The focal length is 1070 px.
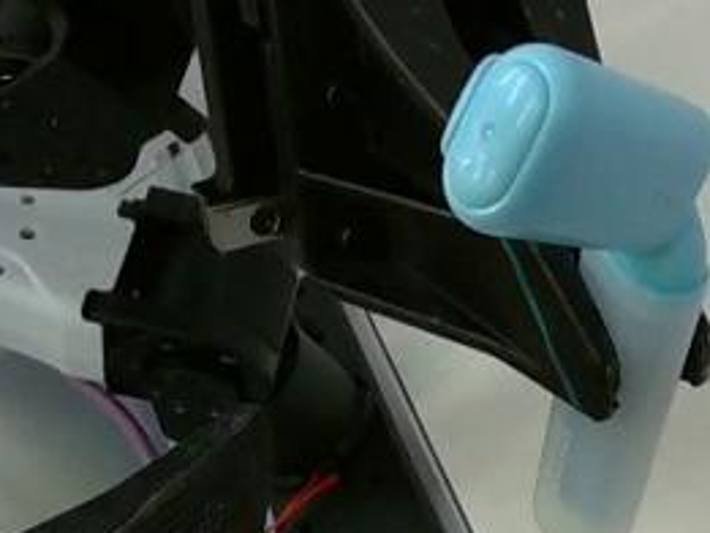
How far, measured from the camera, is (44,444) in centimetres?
65.6

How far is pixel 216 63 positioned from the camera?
8.43 inches

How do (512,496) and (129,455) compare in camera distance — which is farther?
(129,455)

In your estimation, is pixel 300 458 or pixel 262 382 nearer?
pixel 262 382

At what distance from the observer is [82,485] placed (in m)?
0.617

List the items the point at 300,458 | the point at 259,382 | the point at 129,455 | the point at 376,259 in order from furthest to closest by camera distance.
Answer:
the point at 129,455
the point at 300,458
the point at 259,382
the point at 376,259

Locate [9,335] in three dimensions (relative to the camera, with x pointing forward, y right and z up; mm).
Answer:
(437, -131, -27)

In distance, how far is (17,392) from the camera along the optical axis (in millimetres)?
700

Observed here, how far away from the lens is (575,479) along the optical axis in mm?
183

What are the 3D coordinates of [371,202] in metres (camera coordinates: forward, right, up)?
(0.205, 0.004, 0.012)

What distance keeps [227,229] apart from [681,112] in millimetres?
117

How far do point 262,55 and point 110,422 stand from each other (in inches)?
18.15

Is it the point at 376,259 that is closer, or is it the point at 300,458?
the point at 376,259

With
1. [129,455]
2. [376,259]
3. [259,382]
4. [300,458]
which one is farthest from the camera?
[129,455]

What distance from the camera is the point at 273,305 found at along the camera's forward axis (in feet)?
1.462

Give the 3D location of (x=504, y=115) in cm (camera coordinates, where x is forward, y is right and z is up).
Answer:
(11.8, 1.7, 1.7)

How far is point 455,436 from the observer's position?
49.4 cm

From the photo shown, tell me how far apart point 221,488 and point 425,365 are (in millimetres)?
402

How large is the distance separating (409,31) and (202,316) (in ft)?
0.855

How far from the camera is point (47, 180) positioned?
33.4 cm

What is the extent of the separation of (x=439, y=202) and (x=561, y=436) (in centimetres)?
4.7

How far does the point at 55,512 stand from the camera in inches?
24.26
